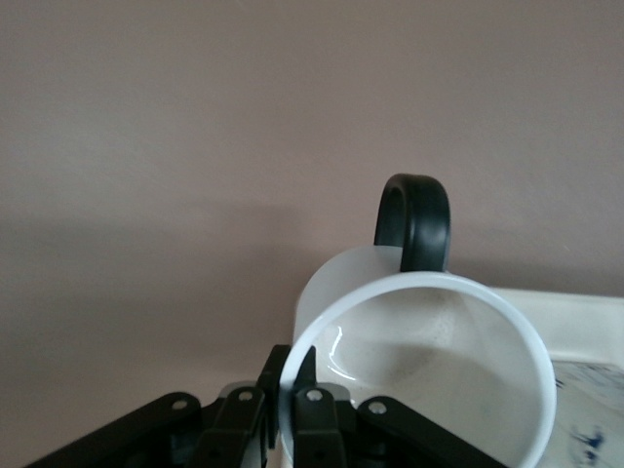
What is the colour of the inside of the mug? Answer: The inside of the mug is white.
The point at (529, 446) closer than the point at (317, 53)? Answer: yes
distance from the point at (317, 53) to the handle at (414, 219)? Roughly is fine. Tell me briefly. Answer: Around 24 cm.
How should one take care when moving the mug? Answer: It should be gripped firmly but gently, so that it neither slips nor chips.
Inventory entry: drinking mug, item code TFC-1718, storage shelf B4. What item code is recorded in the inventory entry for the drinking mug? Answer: The recorded item code is TFC-1718.
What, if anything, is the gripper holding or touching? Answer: The gripper is holding a mug by its rim.
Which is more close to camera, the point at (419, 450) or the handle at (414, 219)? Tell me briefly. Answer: The closer one is the point at (419, 450).
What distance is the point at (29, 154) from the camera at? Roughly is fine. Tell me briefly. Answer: Somewhere near 30 cm.
